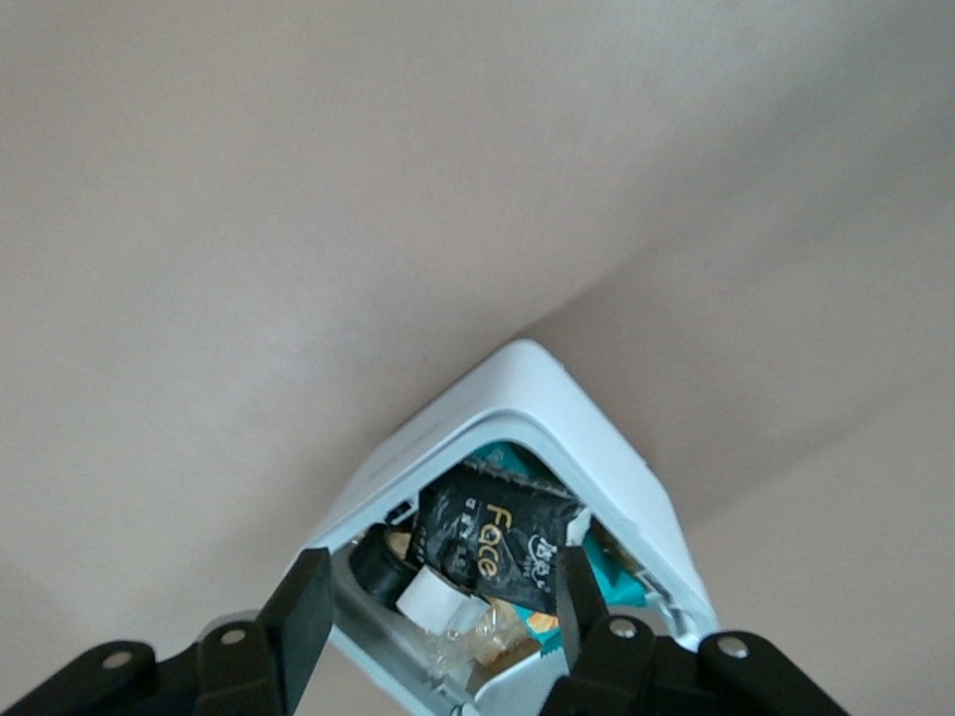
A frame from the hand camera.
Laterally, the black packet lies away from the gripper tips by 1.4 cm to the right.
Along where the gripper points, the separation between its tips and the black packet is 6.6 cm.
